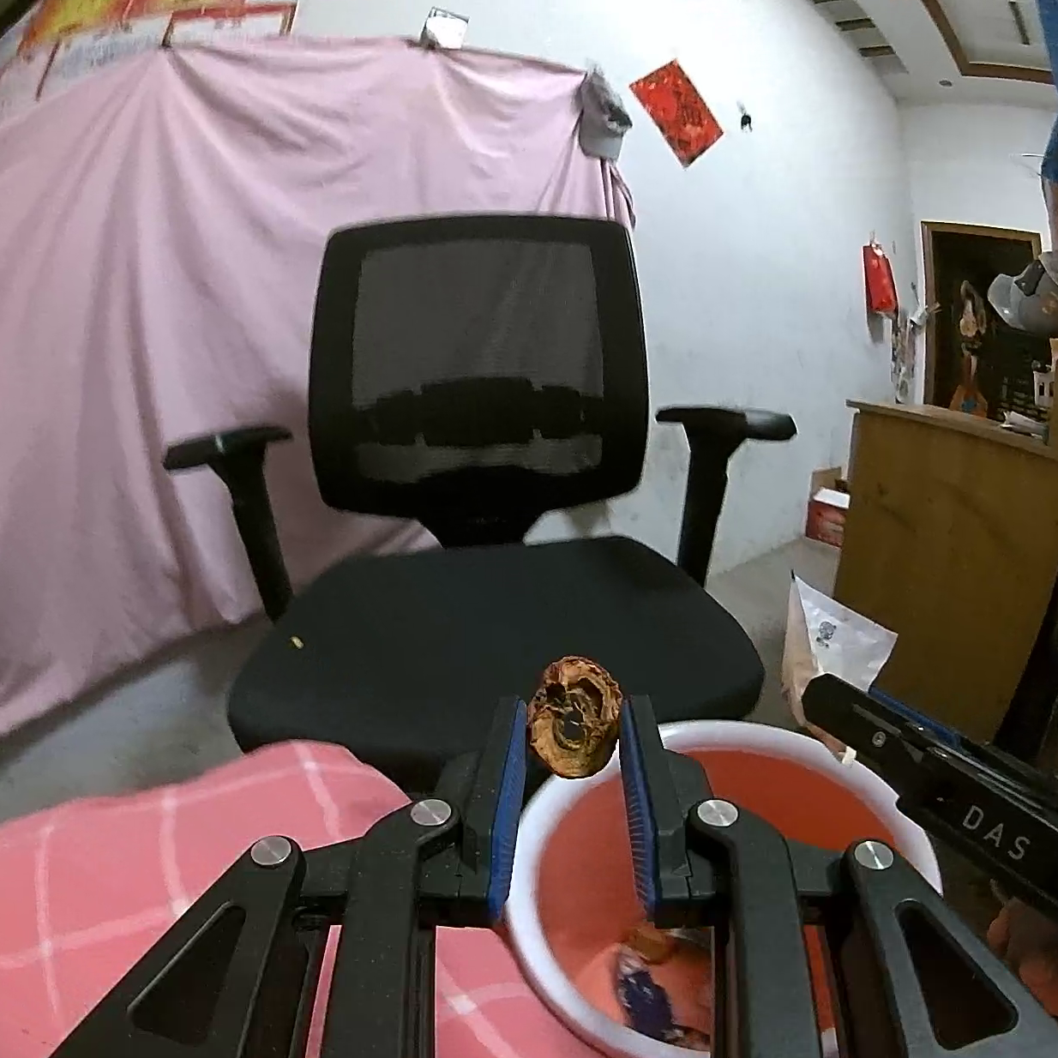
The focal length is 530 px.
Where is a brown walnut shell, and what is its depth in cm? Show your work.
Position in the image: (574, 716)
Opposite edges: (568, 779), (579, 657)
Span in pixels = √((579 - 568)² + (779 - 657)²) = 122 px
Actual span ≈ 2.9 cm
Depth = focal length · actual span / span in pixels = 530 · 2.9 / 122 = 12.6 cm
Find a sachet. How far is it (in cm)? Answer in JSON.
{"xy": [835, 639], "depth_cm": 20.0}
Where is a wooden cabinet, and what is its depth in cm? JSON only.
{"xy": [959, 557], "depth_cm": 65.2}
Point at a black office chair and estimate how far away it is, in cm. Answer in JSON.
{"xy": [479, 480], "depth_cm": 74.3}
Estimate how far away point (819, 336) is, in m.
1.912
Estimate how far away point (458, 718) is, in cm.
39.5
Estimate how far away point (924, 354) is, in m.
2.899
